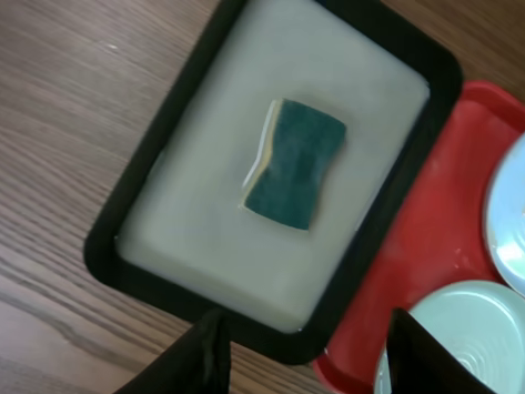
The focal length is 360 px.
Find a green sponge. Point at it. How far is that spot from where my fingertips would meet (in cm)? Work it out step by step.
Where the fingertips would meet: at (305, 328), depth ≈ 9.5 cm
Green sponge: at (302, 140), depth ≈ 26.8 cm
Forward = object depth - fingertip depth = 26.8 - 9.5 = 17.3 cm
Right of the fingertips ≈ -0.4 cm
Down from the fingertips ≈ -7.8 cm
Distance = √(forward² + right² + down²) = √(17.3² + (-0.4)² + (-7.8)²) = 19.0 cm
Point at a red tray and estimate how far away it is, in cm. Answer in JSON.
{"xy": [433, 254], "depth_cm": 32.6}
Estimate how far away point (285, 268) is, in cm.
29.9
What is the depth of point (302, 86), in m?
0.293
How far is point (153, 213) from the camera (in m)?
0.276
